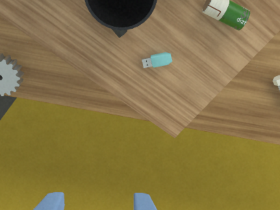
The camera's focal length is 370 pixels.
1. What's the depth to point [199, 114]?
Roughly 20.9 inches.
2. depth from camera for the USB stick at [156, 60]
19.2 inches, roughly.
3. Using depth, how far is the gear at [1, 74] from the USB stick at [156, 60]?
~8.1 inches
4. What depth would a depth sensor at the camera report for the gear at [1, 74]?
19.4 inches.
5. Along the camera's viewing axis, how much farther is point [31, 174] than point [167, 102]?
By about 14.0 inches.
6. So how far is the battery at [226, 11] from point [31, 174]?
It comes to 24.7 inches.
